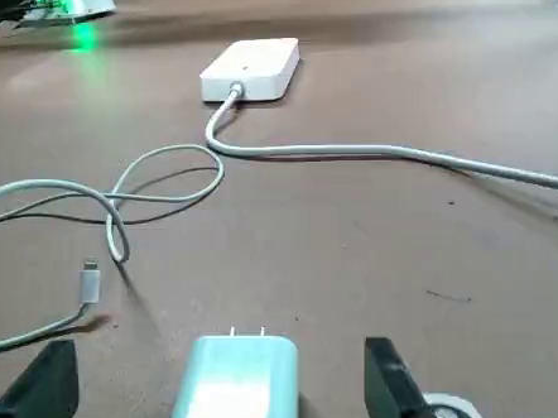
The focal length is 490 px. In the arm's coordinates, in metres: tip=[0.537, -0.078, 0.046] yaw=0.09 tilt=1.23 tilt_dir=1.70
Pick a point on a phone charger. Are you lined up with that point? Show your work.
Phone charger: pixel (234, 404)
Spot straight below the gripper: (232, 390)
Gap right in the image ≈ 0.001 m
Gap up in the image ≈ -0.005 m
Image right, in the arm's axes = (cos(yaw), sin(yaw)) = (cos(0.09), sin(0.09)) = (0.996, 0.090)
Image up, in the arm's axes = (-sin(yaw), cos(yaw)) = (-0.090, 0.996)
Move = gap right × image right + gap up × image up = 0.001 × (0.996, 0.090) + (-0.005) × (-0.090, 0.996) = (0.001, -0.005) m
Target = tip + move = (0.537, -0.078) + (0.001, -0.005) = (0.538, -0.083) m
Length of the move = √(0.001² + (-0.005)²) = 0.005 m
Lined up (within 0.02 m)? 0.005 < 0.02, so yes
